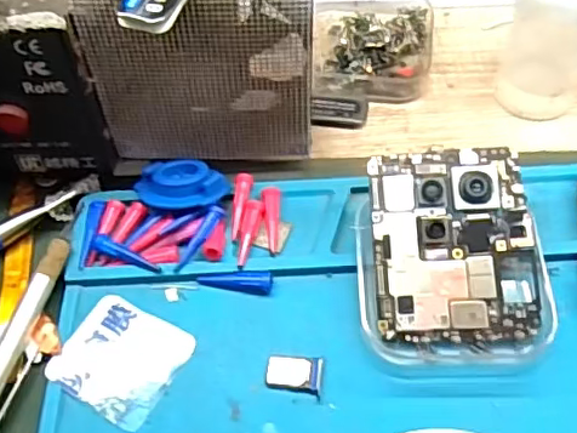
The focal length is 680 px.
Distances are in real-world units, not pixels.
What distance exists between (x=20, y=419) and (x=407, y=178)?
155 millimetres

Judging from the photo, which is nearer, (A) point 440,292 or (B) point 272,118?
(A) point 440,292

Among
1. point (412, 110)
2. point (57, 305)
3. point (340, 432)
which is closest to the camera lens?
point (340, 432)

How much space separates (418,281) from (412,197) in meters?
0.03

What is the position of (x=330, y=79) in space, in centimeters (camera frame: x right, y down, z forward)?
(1.9, -6.4, 31.2)

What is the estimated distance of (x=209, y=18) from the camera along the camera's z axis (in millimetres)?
222

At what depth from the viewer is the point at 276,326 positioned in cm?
24.1

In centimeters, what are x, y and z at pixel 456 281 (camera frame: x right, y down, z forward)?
(5.7, 2.2, 23.4)

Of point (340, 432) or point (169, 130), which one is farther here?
point (169, 130)

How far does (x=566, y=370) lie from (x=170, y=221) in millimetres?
148

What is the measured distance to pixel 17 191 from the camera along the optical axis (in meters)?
0.28

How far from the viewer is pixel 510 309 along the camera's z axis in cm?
23.2

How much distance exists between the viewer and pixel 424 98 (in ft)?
1.00

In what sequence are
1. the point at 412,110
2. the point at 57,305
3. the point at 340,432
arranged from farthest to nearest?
the point at 412,110 → the point at 57,305 → the point at 340,432

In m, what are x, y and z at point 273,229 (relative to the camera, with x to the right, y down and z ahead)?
(-0.006, 0.005, 0.257)

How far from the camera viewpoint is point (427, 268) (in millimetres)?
234

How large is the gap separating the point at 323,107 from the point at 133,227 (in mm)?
99

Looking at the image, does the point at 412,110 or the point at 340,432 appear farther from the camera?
the point at 412,110

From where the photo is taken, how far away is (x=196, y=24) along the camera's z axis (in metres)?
0.22

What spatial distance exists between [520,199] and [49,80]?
169mm

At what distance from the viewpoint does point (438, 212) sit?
0.785 ft

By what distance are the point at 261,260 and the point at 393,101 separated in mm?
103

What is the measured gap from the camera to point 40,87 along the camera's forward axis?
234mm
